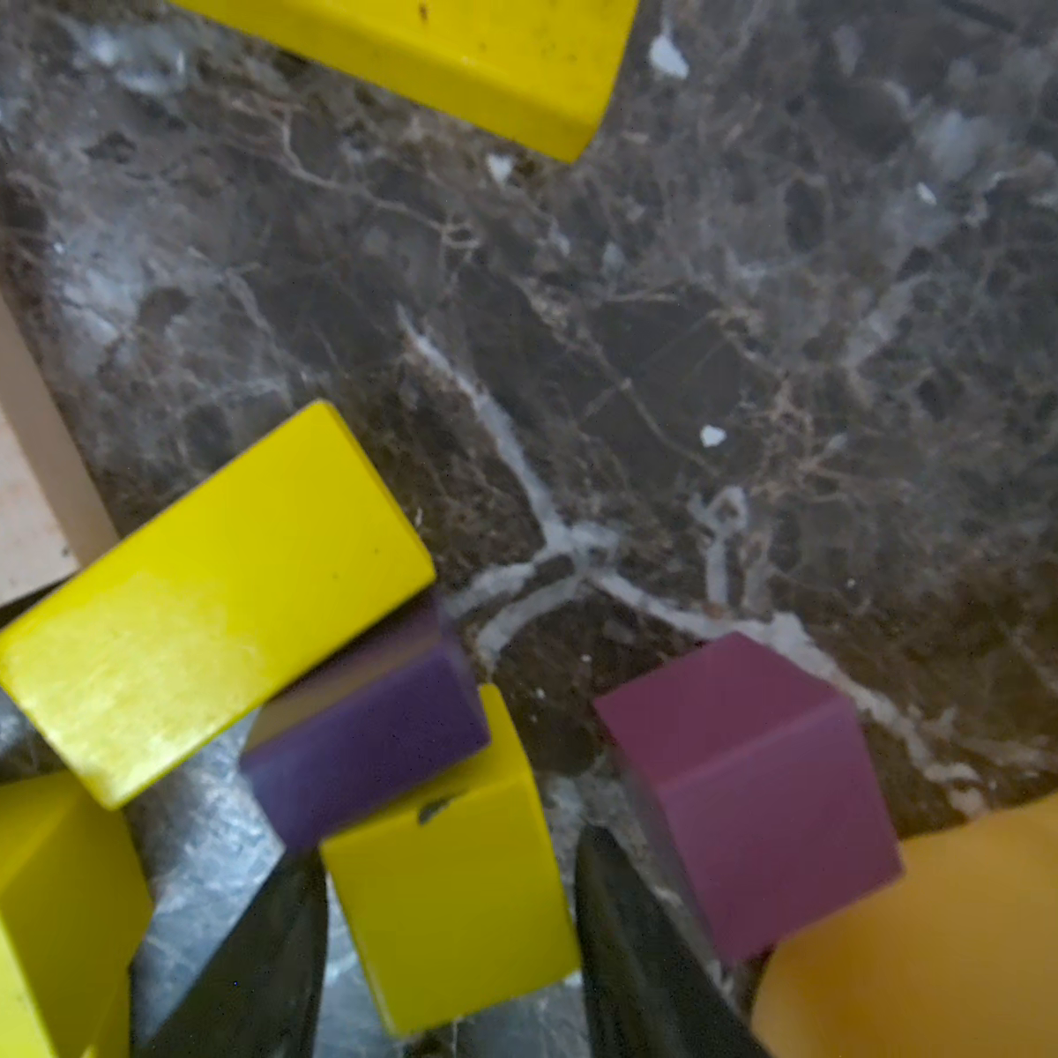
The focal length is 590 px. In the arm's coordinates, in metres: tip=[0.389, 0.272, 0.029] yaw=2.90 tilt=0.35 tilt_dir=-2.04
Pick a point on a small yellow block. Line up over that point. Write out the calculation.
Small yellow block: at (449, 915)
Where the gripper would land: (452, 862)
Error right in the image ≈ -0.002 m
Error up in the image ≈ 0.005 m, ignoring height (the point only appears below the landing spot because of the viewpoint)
Image right, in the arm's axes = (cos(yaw), sin(yaw)) = (cos(2.90), sin(2.90)) = (-0.971, 0.239)
Image up, in the arm's axes = (-sin(yaw), cos(yaw)) = (-0.239, -0.971)
Move = error right · image right + error up · image up = -0.002 · (-0.971, 0.239) + 0.005 · (-0.239, -0.971) = (0.001, -0.005) m
Target = tip + move = (0.389, 0.272) + (0.001, -0.005) = (0.390, 0.267) m
Length of the move = √(0.001² + (-0.005)²) = 0.005 m
Already lined up (within 0.02 m)? 0.005 < 0.02, so yes
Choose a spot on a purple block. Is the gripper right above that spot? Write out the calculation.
Purple block: at (367, 741)
Where the gripper would land: (452, 862)
Error right in the image ≈ -0.013 m
Error up in the image ≈ 0.028 m
Image right, in the arm's axes = (cos(yaw), sin(yaw)) = (cos(2.90), sin(2.90)) = (-0.971, 0.239)
Image up, in the arm's axes = (-sin(yaw), cos(yaw)) = (-0.239, -0.971)
Move = error right · image right + error up · image up = -0.013 · (-0.971, 0.239) + 0.028 · (-0.239, -0.971) = (0.006, -0.030) m
Target = tip + move = (0.389, 0.272) + (0.006, -0.030) = (0.395, 0.242) m
Length of the move = √(0.006² + (-0.030)²) = 0.031 m
Lined up (within 0.02 m)? 0.031 ≥ 0.02, so no
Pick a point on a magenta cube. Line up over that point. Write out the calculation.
Magenta cube: at (750, 778)
Where the gripper would land: (452, 862)
Error right in the image ≈ 0.039 m
Error up in the image ≈ 0.020 m
Image right, in the arm's axes = (cos(yaw), sin(yaw)) = (cos(2.90), sin(2.90)) = (-0.971, 0.239)
Image up, in the arm's axes = (-sin(yaw), cos(yaw)) = (-0.239, -0.971)
Move = error right · image right + error up · image up = 0.039 · (-0.971, 0.239) + 0.020 · (-0.239, -0.971) = (-0.043, -0.010) m
Target = tip + move = (0.389, 0.272) + (-0.043, -0.010) = (0.346, 0.262) m
Length of the move = √((-0.043)² + (-0.010)²) = 0.044 m
Already lined up (within 0.02 m)? 0.044 ≥ 0.02, so no
